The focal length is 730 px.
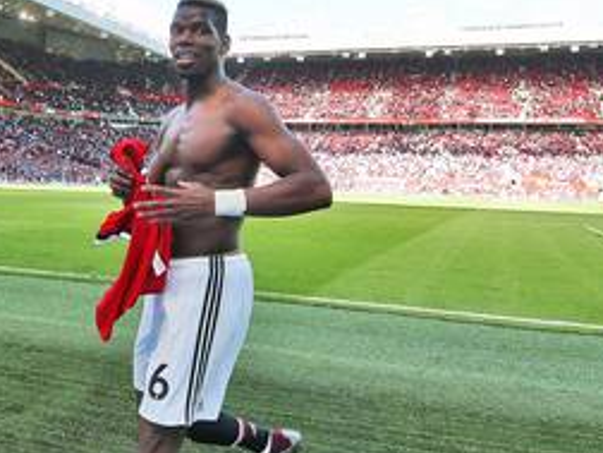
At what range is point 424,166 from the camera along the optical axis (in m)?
59.1

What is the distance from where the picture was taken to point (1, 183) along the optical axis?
44.9 m

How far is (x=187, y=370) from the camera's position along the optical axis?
2329 mm

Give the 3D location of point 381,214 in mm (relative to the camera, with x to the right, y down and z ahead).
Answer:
(2516, -416, 24003)

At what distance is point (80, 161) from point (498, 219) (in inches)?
1550

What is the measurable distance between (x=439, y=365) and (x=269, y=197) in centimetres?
259

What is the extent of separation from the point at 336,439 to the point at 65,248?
27.4ft

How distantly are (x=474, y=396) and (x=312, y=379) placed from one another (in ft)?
2.54

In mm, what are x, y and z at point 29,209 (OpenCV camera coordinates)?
(-7412, -460, 19209)

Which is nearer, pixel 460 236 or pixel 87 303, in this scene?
pixel 87 303

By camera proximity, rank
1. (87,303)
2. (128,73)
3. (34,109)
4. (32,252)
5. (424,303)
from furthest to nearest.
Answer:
1. (128,73)
2. (34,109)
3. (32,252)
4. (424,303)
5. (87,303)

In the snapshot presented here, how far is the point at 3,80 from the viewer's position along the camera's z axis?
56.1m

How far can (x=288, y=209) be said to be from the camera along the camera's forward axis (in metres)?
2.39

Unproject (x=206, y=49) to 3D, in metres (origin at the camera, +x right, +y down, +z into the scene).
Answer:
(-0.33, -0.62, 2.50)

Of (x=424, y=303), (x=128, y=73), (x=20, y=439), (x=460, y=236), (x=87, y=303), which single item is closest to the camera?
(x=20, y=439)

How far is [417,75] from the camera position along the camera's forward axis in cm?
6619

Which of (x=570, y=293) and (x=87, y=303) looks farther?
(x=570, y=293)

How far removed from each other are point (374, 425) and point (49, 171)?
5176cm

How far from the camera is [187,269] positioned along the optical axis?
7.85 ft

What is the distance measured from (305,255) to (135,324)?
6142 millimetres

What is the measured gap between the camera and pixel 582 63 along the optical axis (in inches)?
2496

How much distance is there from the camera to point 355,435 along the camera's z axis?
3280 mm

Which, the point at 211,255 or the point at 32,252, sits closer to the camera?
the point at 211,255
